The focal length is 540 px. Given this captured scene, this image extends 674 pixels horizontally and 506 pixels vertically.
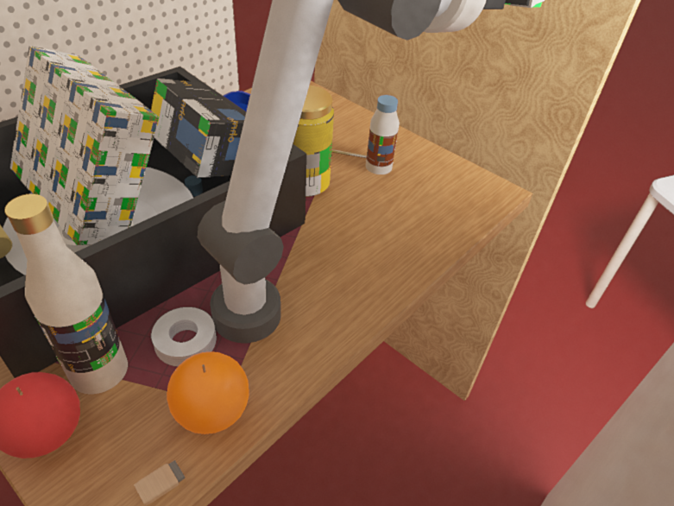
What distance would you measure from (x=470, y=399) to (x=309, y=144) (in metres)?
0.936

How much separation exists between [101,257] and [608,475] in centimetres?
60.3

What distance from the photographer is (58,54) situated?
0.667 m

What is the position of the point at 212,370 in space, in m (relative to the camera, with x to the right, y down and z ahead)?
(-0.118, 0.112, 0.518)

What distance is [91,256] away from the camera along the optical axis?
0.552 metres

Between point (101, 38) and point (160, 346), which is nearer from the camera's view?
point (160, 346)

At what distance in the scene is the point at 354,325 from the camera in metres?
0.658

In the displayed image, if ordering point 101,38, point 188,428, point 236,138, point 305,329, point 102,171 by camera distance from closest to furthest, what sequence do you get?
1. point 188,428
2. point 102,171
3. point 305,329
4. point 236,138
5. point 101,38

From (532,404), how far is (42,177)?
1251 mm

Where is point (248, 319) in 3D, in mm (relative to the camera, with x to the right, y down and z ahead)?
(-98, 75, 610)

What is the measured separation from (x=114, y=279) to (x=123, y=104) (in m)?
0.191

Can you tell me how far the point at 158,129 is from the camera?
30.53 inches

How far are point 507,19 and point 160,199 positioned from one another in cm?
59.0

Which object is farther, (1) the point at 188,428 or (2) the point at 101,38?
(2) the point at 101,38

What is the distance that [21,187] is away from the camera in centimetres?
76.3

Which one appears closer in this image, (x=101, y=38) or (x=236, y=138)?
(x=236, y=138)

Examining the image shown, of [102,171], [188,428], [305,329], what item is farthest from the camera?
[305,329]

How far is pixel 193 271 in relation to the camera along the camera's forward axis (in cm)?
67.3

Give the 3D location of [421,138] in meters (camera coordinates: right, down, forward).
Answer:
(0.149, -0.202, 0.960)

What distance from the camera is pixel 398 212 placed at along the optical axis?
0.812m

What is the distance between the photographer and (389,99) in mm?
810

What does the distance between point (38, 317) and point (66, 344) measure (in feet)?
0.124

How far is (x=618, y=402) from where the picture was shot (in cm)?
143.9
